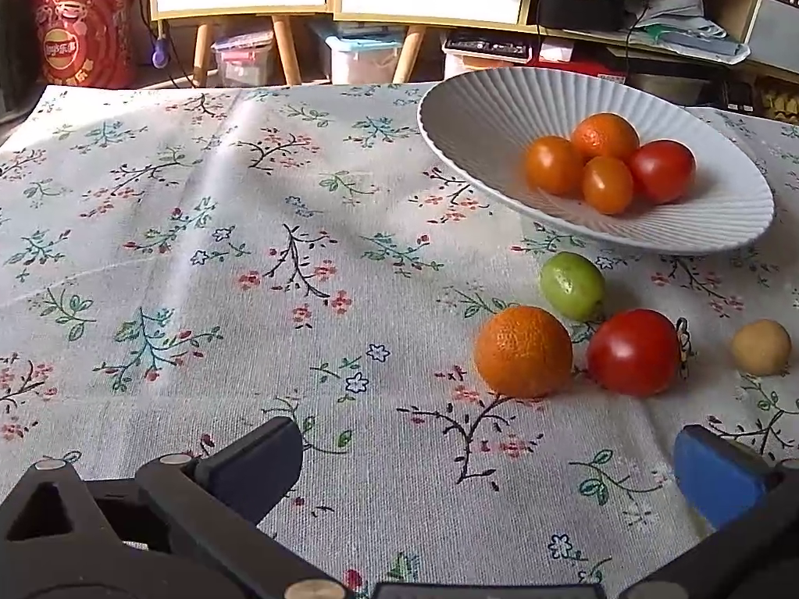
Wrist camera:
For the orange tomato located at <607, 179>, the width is 2.8 cm.
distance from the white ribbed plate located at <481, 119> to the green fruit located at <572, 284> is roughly 14.1 cm
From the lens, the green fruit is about 24.3 cm away.
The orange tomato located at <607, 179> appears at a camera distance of 30.1 cm.
